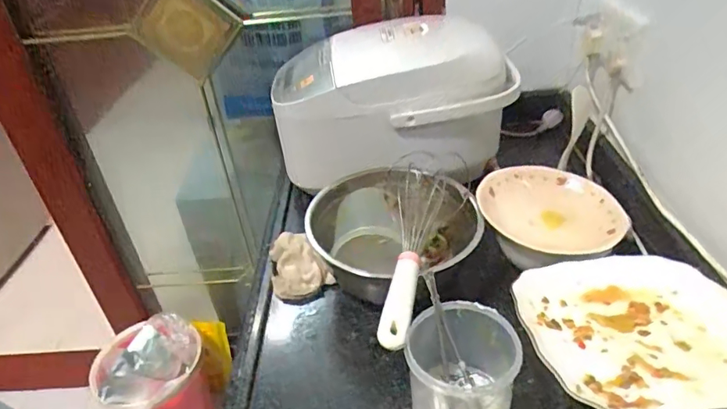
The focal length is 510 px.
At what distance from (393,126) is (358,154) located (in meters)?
0.110

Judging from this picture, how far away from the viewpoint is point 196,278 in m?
1.288

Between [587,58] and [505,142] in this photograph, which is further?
[505,142]

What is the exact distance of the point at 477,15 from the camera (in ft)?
2.945

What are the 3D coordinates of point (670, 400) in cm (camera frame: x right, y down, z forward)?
(24.0, 15.3, 40.3)

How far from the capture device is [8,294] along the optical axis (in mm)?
1300

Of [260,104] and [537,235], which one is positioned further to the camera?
[260,104]

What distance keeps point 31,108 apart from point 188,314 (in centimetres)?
59.4

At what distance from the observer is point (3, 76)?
103.6cm

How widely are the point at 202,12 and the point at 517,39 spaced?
1.758ft

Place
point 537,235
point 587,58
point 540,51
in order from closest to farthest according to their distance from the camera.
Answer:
point 537,235 → point 587,58 → point 540,51

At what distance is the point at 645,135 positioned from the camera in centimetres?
79.1

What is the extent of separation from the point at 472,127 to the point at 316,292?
0.323m

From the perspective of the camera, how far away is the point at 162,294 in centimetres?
129.1

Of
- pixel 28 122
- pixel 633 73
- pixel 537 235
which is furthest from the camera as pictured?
pixel 28 122

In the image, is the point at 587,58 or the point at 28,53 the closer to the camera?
the point at 587,58

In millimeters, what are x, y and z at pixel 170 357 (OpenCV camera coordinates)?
(-425, 337, 1135)

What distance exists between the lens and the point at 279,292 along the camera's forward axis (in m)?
0.656

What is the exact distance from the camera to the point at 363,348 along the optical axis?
1.924 feet

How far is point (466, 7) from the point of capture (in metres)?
0.882

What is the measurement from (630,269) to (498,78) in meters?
0.311

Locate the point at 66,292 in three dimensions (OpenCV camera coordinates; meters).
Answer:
(-0.758, 0.225, 1.314)

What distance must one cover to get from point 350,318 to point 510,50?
1.832 ft
